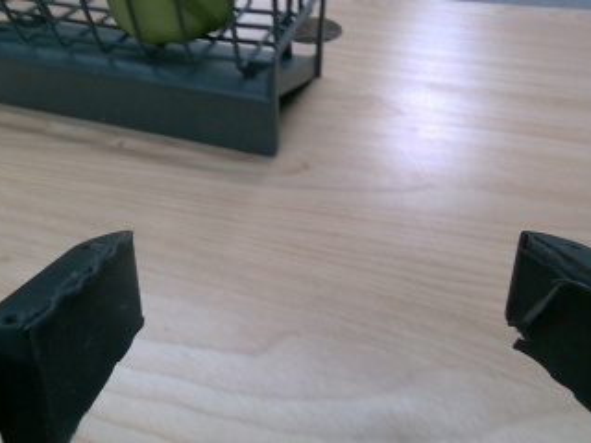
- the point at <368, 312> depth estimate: 16.3 cm
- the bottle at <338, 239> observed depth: not found
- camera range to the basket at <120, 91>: 22.8 cm
